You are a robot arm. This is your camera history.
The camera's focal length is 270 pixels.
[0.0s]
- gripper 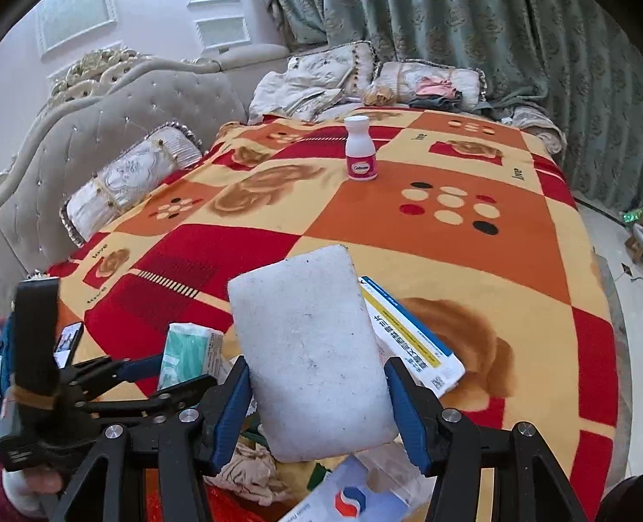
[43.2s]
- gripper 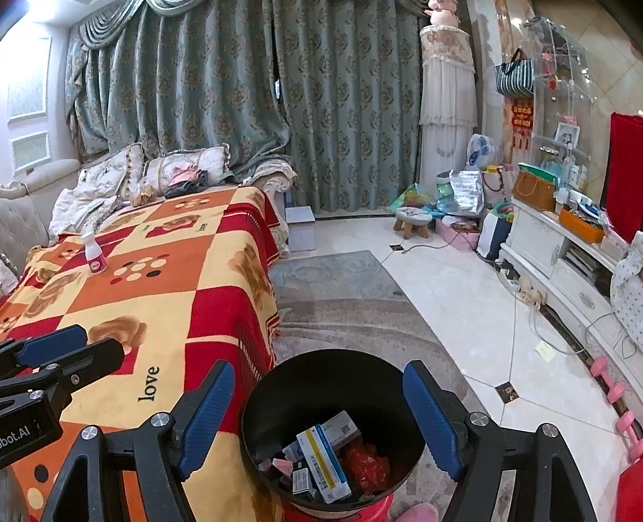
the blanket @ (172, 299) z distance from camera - 16 in
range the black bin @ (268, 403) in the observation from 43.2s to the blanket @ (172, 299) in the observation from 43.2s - 10 in
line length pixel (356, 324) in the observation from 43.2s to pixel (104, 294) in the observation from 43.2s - 35 in
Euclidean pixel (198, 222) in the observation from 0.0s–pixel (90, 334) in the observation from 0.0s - 10 in
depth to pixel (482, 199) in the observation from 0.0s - 14 in
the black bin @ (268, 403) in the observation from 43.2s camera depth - 12 in
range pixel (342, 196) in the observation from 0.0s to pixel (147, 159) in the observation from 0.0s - 35 in
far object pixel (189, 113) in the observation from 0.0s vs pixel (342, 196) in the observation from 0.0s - pixel (189, 113) in the observation from 0.0s
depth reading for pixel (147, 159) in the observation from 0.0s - 33 in
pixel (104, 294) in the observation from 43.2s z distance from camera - 17 in
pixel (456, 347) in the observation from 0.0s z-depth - 8 in
